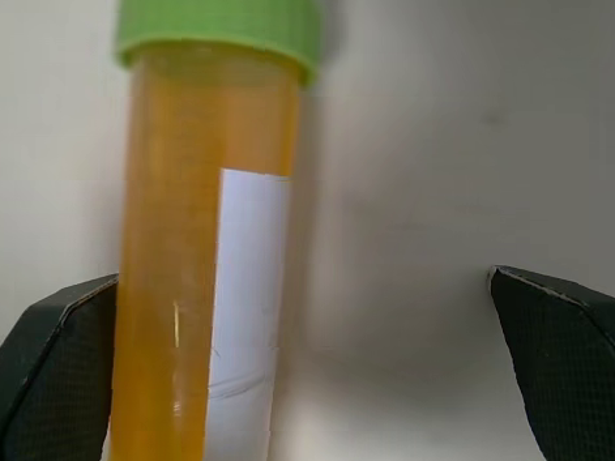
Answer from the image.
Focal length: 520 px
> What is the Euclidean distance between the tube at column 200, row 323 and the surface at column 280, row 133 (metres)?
Approximately 0.033 m.
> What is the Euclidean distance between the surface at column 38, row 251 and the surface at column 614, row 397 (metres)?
Approximately 0.102 m.
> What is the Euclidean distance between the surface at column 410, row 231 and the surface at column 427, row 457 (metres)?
Approximately 0.047 m.
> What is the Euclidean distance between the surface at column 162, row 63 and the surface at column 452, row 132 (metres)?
Approximately 0.060 m.
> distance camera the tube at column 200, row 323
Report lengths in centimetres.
Looks like 8.0 cm.
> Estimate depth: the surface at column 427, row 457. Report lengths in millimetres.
Looks like 108 mm.
